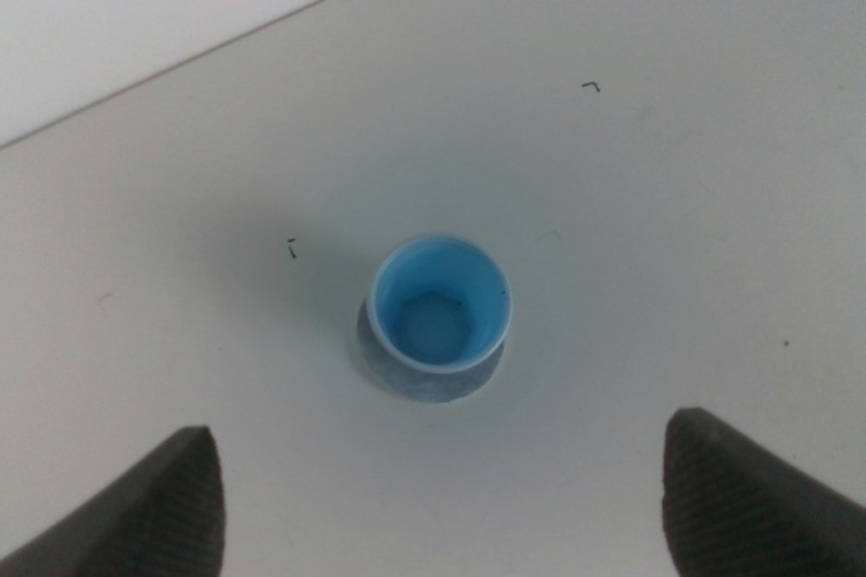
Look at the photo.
How far is the cup seen at [437, 314] from where the fingertips are?
A: 0.319 m
B: 0.092 m
C: 0.050 m
D: 0.172 m

A

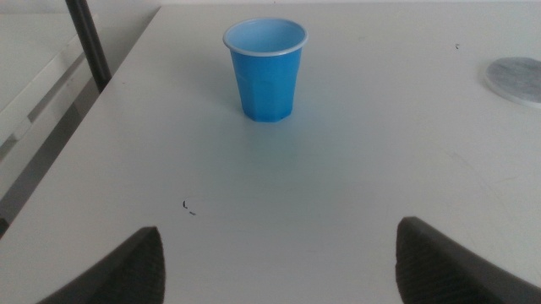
How far is the cup from where the fingertips are?
A: 0.460 m
B: 0.231 m

B

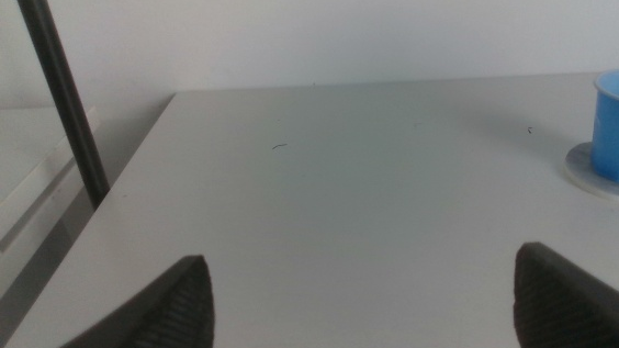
How far is the dark pole seen at [60, 81] from where the fingertips are?
A: 1.594 m
B: 0.392 m
C: 0.194 m
D: 0.790 m

B

